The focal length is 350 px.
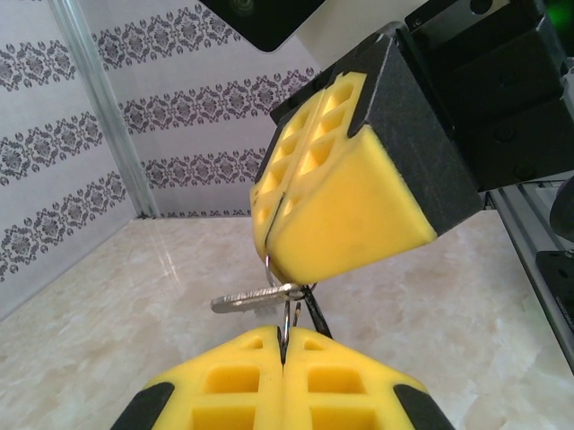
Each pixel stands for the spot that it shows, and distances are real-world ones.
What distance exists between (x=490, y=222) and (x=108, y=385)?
21.06 inches

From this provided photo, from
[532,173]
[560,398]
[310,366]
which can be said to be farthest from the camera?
[560,398]

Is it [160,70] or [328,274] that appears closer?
[328,274]

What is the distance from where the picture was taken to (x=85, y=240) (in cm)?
71.1

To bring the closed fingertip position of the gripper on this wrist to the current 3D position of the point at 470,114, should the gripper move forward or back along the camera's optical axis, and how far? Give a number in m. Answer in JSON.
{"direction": "forward", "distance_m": 0.023}

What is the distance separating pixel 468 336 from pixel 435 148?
0.313 m

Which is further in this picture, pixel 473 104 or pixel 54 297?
pixel 54 297

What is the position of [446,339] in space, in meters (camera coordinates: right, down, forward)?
(0.163, 0.120, 0.346)

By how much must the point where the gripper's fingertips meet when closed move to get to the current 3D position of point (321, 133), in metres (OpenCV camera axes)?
(0.011, -0.059, 0.009)

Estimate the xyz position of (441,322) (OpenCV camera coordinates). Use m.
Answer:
(0.167, 0.108, 0.365)

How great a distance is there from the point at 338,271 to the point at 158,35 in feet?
2.328

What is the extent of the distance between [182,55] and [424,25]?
63.9 centimetres

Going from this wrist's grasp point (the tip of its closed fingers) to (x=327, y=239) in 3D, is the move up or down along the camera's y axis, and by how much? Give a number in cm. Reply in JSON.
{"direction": "up", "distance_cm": 2.9}

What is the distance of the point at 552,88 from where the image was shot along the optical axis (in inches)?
3.95

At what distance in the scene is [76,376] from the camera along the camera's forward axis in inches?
15.55

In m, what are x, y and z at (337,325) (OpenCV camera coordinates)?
(0.063, 0.119, 0.389)

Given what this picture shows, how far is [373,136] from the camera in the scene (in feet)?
0.270

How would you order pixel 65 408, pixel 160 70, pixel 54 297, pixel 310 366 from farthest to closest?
pixel 160 70
pixel 54 297
pixel 65 408
pixel 310 366

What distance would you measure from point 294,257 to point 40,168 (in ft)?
2.308

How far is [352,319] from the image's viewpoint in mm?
393

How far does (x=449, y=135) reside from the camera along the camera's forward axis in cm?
11.5

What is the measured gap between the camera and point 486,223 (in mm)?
507

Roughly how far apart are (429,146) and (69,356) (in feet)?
1.588

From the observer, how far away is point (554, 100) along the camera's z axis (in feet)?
0.328

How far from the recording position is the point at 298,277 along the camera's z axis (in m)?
0.090

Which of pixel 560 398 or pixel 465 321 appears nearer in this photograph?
pixel 560 398

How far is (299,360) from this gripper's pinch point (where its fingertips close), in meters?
0.022
